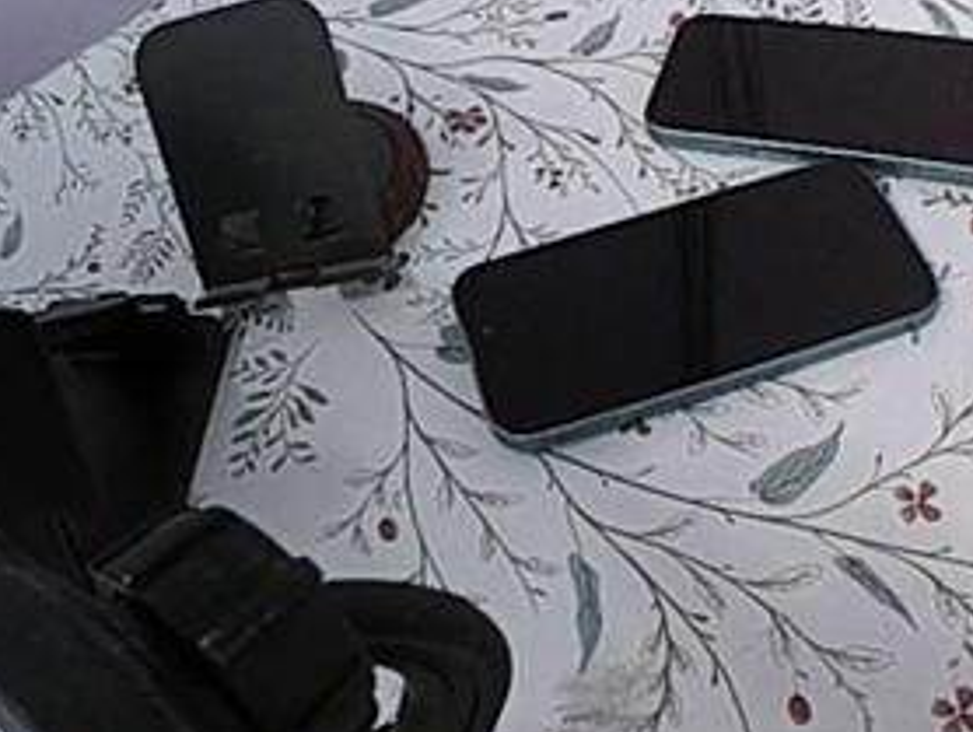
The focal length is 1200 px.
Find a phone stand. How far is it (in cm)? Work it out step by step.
Location: (295, 176)
Endpoints: (246, 6), (333, 280)
Apparent span = sqrt((333 - 246)^2 + (280 - 6)^2) = 287 px
Real span: about 9.7 cm
Distance from the camera = focal length * real span / apparent span = 1200 * 9.7 / 287 = 40.6 cm
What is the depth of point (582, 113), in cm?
43.1
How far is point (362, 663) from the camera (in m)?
0.095
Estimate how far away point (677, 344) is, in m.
0.344
